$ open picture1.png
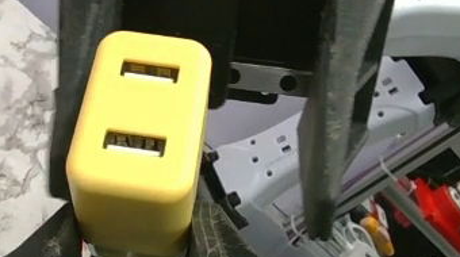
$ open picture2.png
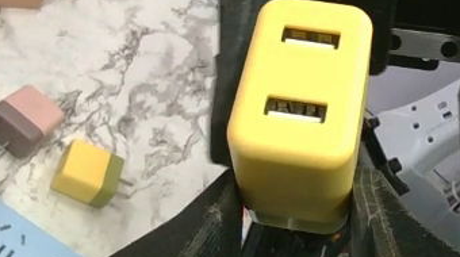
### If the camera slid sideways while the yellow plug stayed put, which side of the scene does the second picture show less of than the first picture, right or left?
right

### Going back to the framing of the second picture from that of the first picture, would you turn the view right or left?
left

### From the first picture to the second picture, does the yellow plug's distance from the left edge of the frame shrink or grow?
grow

